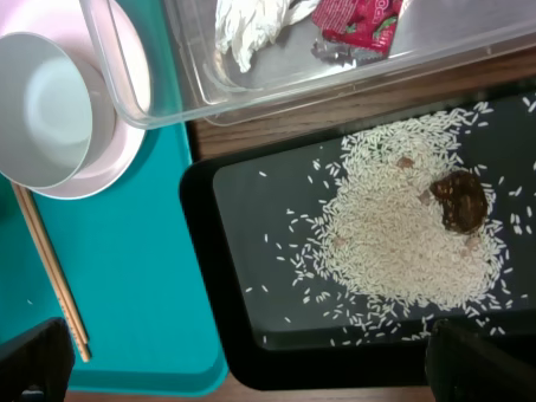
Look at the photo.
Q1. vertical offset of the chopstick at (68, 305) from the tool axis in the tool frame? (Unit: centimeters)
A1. down by 18.9 centimeters

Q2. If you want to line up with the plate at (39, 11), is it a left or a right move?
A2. left

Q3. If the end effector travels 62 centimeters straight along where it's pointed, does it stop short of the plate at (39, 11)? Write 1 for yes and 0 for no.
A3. 0

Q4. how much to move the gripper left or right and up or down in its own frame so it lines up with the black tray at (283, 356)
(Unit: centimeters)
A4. right by 3.0 centimeters / down by 18.8 centimeters

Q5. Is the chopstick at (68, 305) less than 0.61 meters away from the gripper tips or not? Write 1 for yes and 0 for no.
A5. 1

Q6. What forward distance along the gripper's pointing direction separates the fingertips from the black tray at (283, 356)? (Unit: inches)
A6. 6.8 inches

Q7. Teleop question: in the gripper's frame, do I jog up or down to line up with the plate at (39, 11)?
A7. up

